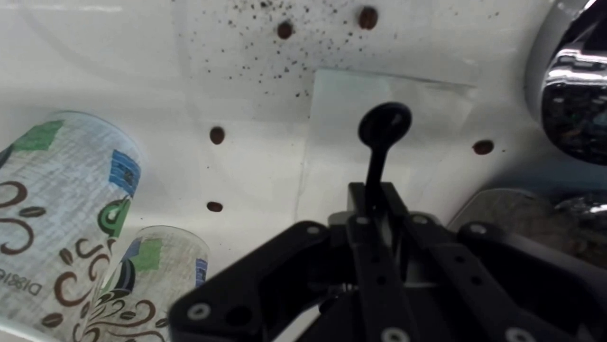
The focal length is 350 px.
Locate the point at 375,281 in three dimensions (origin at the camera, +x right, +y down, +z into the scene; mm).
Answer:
(17, 28, 88)

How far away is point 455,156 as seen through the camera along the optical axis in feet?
0.663

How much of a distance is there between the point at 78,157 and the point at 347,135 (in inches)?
5.41

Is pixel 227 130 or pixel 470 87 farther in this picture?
pixel 227 130

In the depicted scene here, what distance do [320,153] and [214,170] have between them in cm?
6.9

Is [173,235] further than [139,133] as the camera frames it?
Yes

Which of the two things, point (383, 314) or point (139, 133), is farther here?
point (139, 133)

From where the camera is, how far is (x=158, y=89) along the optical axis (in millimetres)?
179

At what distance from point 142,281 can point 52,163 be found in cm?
10.1

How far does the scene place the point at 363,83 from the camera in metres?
0.171

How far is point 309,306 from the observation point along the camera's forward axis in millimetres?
119

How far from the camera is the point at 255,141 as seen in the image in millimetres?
201

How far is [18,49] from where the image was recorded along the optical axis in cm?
16.7

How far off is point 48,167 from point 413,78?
17.5cm

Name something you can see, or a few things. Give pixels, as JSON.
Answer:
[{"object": "spoon", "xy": [377, 163]}]

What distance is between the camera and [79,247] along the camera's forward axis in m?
0.151

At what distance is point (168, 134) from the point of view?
0.200 metres

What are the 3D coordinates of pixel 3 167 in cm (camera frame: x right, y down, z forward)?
(-13.3, -0.2, 15.4)
